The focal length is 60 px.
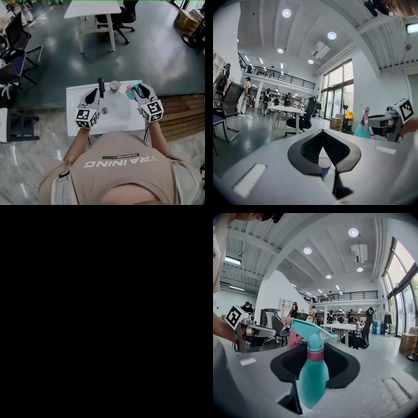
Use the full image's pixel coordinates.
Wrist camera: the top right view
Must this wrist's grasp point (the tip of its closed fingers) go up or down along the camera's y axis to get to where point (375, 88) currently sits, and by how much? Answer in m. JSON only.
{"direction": "up", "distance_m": 0.584}

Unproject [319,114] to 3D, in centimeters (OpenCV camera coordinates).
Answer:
(32.1, 109.7, 515.7)

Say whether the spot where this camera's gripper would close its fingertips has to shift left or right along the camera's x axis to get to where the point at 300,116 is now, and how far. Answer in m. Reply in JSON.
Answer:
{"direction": "left", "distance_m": 0.311}

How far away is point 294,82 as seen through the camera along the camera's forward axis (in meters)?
5.412

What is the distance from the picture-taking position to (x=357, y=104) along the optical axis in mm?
2263

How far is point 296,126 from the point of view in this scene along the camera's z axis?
3.115 ft

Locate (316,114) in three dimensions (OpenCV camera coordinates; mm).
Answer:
(81, 1126, 5312)

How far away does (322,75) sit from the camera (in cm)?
558.5

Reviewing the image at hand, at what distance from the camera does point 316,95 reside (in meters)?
5.741

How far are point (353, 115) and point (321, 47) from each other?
4.701m

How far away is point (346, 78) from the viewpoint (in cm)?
327.6

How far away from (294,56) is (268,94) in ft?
15.850

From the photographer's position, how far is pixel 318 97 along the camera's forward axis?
5.433 metres

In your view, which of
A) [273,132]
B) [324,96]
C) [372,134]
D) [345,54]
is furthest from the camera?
[324,96]

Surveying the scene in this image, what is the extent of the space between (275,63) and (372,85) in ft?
27.355

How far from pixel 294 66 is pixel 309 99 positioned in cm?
558.5

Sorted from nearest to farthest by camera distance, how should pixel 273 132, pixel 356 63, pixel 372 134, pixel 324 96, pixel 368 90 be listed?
1. pixel 273 132
2. pixel 372 134
3. pixel 368 90
4. pixel 356 63
5. pixel 324 96

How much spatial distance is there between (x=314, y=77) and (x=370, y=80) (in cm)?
547.9

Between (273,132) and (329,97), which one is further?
(329,97)

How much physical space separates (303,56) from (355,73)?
4.967 metres

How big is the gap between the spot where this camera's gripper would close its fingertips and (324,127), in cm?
276.3

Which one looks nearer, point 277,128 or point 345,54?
point 277,128

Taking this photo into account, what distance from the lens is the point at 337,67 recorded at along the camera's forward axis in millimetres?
4108

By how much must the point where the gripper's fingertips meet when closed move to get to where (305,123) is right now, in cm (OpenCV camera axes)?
(-24.8, 41.9, 123.0)

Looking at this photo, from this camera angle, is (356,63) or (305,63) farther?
(305,63)

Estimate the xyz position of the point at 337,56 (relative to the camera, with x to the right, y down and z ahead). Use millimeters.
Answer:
(1475, -3235, 3380)

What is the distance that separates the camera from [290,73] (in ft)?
17.741
